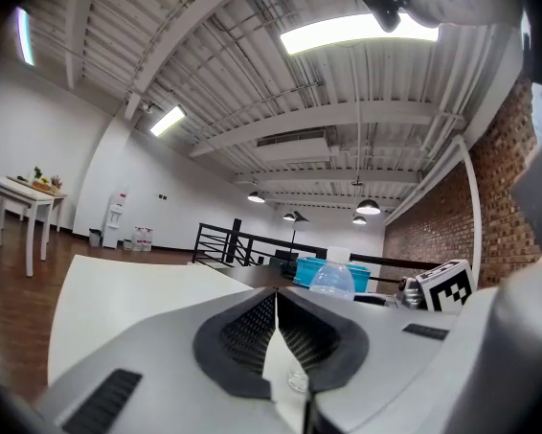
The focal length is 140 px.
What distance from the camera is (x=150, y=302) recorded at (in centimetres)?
26.1

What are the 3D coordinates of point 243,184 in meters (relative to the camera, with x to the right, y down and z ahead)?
(-0.985, -1.182, 5.078)

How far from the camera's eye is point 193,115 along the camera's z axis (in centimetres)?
217.0

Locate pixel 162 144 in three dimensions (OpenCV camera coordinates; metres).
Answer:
(-2.472, -1.655, 2.607)

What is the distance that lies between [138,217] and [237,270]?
121.11 inches

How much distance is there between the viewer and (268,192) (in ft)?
17.569

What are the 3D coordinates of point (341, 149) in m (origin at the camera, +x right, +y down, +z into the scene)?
(1.182, -1.129, 2.153)

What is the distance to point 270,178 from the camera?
399.8cm

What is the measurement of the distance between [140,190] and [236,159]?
8.027 ft

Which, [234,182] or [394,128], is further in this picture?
[234,182]

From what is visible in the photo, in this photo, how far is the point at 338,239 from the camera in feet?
15.544

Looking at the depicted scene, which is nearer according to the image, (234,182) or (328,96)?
(328,96)

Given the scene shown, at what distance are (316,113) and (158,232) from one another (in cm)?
386.0

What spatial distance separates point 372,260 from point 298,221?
98.3cm

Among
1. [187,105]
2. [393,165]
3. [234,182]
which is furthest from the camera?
[234,182]

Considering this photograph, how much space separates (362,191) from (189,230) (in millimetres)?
5101

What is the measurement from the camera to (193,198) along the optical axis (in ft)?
11.593

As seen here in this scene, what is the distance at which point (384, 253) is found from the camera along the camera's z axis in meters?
4.096

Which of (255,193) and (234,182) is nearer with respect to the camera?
(255,193)

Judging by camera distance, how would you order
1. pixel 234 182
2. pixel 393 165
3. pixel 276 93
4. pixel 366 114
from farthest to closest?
pixel 234 182 > pixel 393 165 > pixel 276 93 > pixel 366 114

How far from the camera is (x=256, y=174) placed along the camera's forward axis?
13.957 feet

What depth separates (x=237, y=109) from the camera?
201.0cm

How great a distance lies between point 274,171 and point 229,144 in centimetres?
168.1
